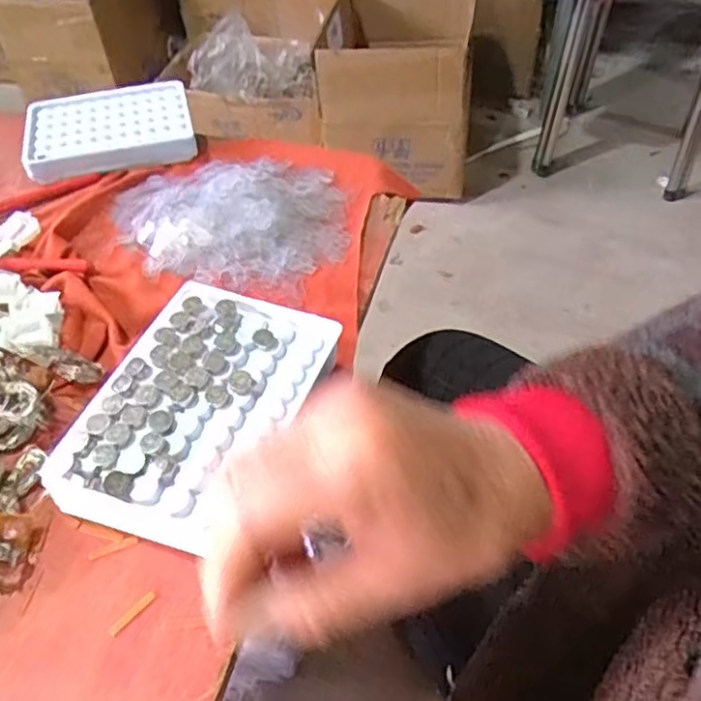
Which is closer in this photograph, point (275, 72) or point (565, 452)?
point (565, 452)

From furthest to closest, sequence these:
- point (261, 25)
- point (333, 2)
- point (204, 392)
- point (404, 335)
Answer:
point (261, 25) → point (333, 2) → point (404, 335) → point (204, 392)

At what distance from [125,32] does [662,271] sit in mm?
1460

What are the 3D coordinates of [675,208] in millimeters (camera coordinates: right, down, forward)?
(651, -285, 1319)

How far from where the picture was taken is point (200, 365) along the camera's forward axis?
0.328m

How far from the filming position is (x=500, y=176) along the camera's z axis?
4.585 ft

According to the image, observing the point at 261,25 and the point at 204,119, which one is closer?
the point at 204,119

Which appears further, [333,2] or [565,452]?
[333,2]

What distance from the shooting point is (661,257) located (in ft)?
4.011

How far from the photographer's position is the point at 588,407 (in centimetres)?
26.0

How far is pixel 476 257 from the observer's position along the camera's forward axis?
1247 millimetres

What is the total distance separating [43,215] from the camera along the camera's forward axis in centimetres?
48.4

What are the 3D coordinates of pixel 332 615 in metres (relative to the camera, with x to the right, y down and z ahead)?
(-0.006, 0.085, 0.213)

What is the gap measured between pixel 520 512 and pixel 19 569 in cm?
22.0

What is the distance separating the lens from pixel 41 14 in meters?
1.526

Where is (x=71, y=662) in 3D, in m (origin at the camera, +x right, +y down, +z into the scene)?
(-0.113, 0.126, 0.269)

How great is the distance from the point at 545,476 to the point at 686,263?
113.6 centimetres

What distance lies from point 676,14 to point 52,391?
75.88 inches

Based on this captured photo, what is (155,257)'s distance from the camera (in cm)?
44.1

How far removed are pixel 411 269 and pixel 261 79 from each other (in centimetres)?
58.8

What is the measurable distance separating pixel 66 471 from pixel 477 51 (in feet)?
4.755

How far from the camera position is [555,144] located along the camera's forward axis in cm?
148.2

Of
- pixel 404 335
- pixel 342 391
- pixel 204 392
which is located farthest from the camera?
pixel 404 335
